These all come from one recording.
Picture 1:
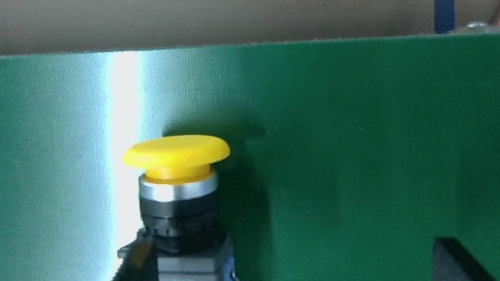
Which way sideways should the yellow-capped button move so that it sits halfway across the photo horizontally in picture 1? right
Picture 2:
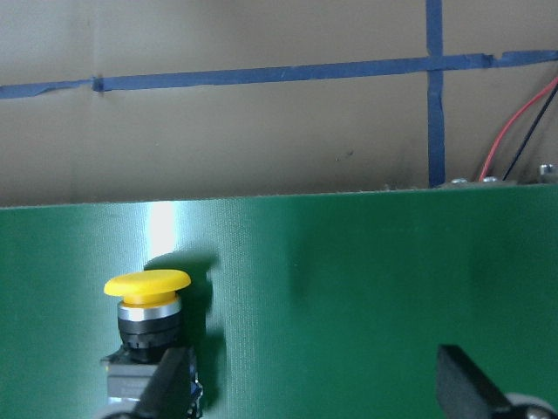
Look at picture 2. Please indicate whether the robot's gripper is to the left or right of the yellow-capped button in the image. right
